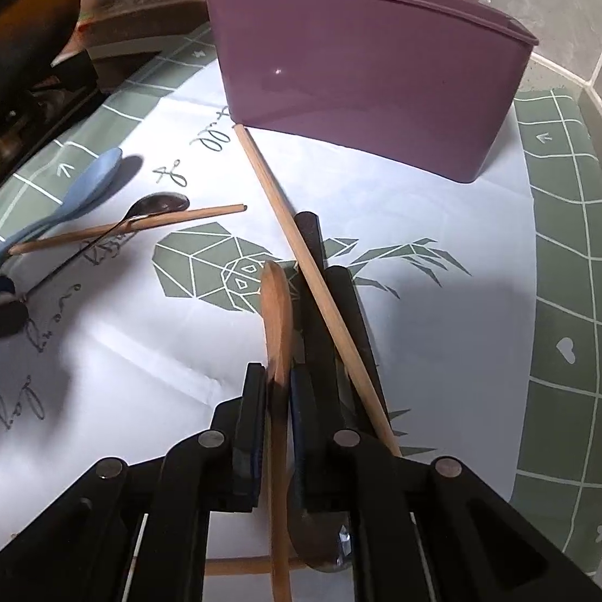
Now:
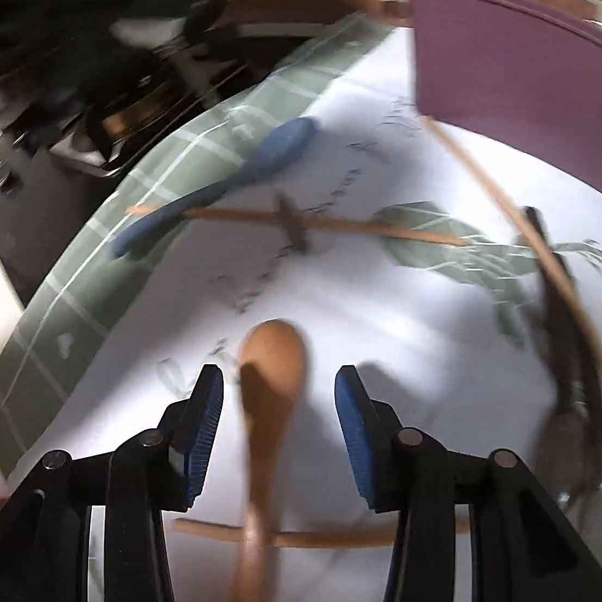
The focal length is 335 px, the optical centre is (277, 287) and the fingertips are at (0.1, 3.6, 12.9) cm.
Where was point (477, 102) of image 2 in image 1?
[292, 100]
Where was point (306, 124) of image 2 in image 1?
[117, 154]
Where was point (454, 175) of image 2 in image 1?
[249, 188]
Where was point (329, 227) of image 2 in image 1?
[115, 260]
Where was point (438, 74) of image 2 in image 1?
[246, 77]
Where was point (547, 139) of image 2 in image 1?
[378, 129]
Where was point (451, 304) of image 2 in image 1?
[213, 335]
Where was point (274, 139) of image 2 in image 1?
[88, 174]
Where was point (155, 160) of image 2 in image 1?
out of view
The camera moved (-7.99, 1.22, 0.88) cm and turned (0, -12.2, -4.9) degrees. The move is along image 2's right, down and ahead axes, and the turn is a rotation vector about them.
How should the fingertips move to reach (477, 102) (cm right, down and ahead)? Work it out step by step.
In image 1: (292, 100)
Lens distortion: too large to triangulate
Depth ≈ 17.2 cm
Right of the camera ≈ 13.6 cm
Down from the camera ≈ -12.6 cm
From the fingertips = (right, down, depth) − fingertips = (13.6, -12.6, 17.2) − (0.1, 3.6, 12.9) = (13.5, -16.2, 4.3) cm
Would closing now pinch that exact spot? no
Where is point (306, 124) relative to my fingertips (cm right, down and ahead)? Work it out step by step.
In image 1: (117, 154)
Lens distortion: too large to triangulate
Depth ≈ 20.8 cm
Right of the camera ≈ 2.0 cm
Down from the camera ≈ -11.0 cm
From the fingertips = (right, down, depth) − fingertips = (2.0, -11.0, 20.8) − (0.1, 3.6, 12.9) = (1.9, -14.6, 7.9) cm
Would closing now pinch that exact spot? no
